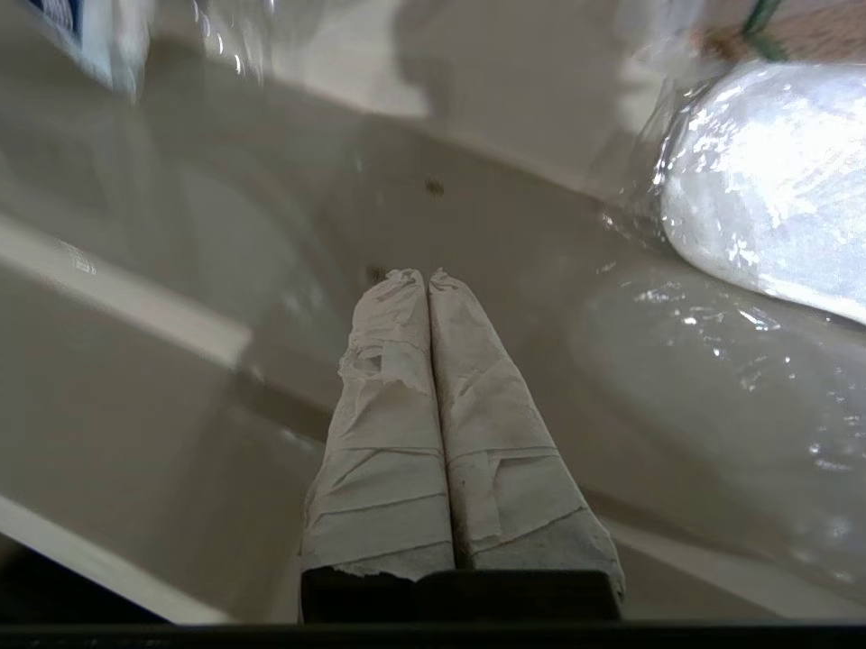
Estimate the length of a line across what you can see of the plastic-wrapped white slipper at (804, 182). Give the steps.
Physical size ≈ 8.1 cm
Edge pixels: (804, 63), (804, 305)
Size in the image = 305 − 63 = 242 px
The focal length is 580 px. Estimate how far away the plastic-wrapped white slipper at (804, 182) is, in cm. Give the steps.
Distance = focal length × physical size / size in the image = 580 × 8.1 / 242 = 19.4 cm
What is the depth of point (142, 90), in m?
0.227
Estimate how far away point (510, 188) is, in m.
0.235
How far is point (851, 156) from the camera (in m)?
0.170
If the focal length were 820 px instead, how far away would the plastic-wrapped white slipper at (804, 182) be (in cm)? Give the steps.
Distance = focal length × physical size / size in the image = 820 × 8.1 / 242 = 27.4 cm
